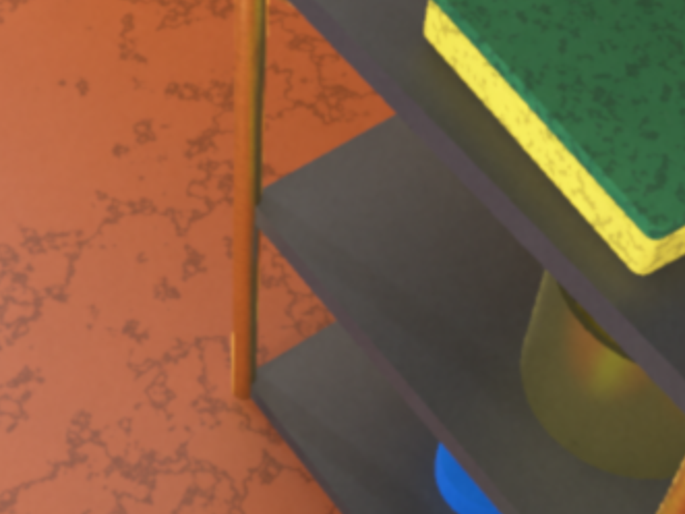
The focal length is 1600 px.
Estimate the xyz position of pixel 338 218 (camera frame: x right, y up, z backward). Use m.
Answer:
(-0.002, 0.016, -0.661)

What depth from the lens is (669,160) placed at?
0.464m

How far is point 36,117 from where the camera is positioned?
0.888 m

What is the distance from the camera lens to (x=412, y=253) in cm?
65.3

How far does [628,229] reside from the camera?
46.1 cm

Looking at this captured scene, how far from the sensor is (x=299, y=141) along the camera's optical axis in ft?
2.918

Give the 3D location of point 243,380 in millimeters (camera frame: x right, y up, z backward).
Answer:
(-48, -60, -780)

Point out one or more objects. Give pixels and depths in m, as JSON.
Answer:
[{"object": "sponge", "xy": [630, 86], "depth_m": 0.479}]

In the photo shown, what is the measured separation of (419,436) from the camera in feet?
2.550

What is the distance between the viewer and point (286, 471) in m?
0.777

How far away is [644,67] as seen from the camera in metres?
0.484
